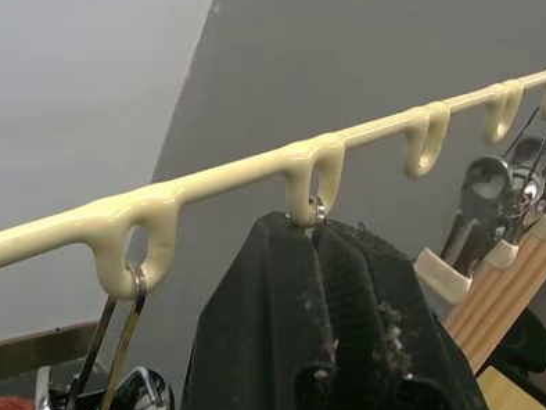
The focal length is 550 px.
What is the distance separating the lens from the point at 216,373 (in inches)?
2.42

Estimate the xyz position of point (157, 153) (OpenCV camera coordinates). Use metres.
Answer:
(-0.202, -0.090, 0.951)

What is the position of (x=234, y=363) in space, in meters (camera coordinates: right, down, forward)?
(-0.004, 0.018, 0.061)

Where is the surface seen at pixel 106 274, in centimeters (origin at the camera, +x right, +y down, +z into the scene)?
(-2.5, 1.1, 8.3)

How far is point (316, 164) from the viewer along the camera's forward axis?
0.099 m

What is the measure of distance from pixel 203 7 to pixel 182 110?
0.179 m

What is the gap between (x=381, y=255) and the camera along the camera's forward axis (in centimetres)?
8.1

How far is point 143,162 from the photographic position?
0.935 m

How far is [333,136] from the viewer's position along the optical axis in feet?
0.335

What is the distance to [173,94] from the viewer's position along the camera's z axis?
92.4 cm

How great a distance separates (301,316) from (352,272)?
14mm

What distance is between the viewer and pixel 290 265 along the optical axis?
7.6 cm

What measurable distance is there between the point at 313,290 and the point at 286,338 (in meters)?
0.010

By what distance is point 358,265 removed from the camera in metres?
0.079

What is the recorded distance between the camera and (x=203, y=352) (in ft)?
0.216
